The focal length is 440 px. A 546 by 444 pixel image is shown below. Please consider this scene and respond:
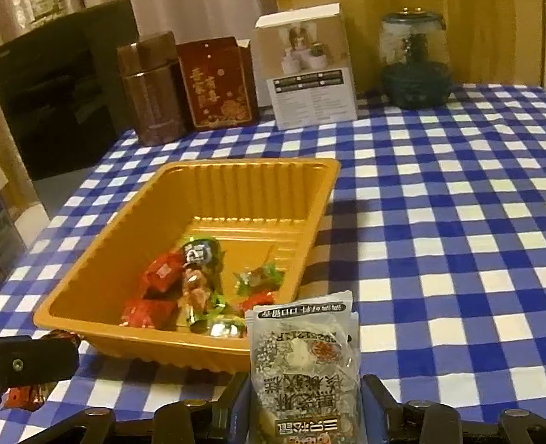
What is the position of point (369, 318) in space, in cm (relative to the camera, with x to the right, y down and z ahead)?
(7.9, 7.7, 34.9)

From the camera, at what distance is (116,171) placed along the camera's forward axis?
2.376 ft

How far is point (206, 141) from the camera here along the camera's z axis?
29.56 inches

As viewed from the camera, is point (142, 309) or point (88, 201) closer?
point (142, 309)

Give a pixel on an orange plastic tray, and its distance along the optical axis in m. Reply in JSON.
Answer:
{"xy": [112, 248], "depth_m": 0.417}

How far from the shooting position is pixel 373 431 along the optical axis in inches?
3.85

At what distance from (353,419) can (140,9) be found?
1.788m

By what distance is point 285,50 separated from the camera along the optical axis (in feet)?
2.176

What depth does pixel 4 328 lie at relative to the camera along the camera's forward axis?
1.390ft

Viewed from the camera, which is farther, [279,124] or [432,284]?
[279,124]

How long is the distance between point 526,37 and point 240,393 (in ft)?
2.902

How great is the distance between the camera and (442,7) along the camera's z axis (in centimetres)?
71.2

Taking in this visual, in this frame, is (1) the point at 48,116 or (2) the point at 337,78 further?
(1) the point at 48,116

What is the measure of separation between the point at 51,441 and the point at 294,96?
68.3 cm

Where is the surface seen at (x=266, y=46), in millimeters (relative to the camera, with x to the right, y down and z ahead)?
(-13, -279, 665)

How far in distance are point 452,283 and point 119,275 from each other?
31.3 cm

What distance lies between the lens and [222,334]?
0.337 metres

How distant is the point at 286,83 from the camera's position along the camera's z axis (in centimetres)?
69.5
